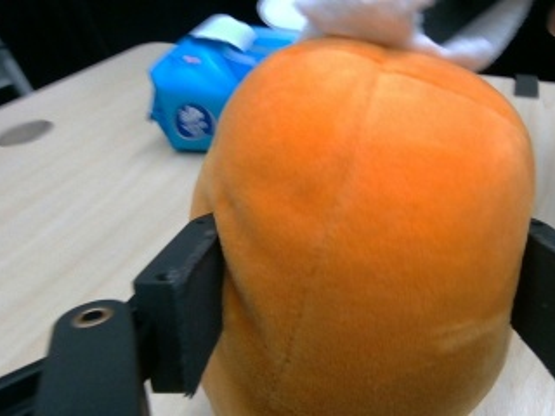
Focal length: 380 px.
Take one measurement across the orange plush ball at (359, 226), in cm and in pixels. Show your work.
Real size ~ 6.5 cm
Endpoints: (217, 226), (528, 226)
Size in the image = 528 - 217 = 311 px
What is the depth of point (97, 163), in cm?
31.1
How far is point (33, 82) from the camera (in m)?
1.66
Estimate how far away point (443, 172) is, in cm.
6.6
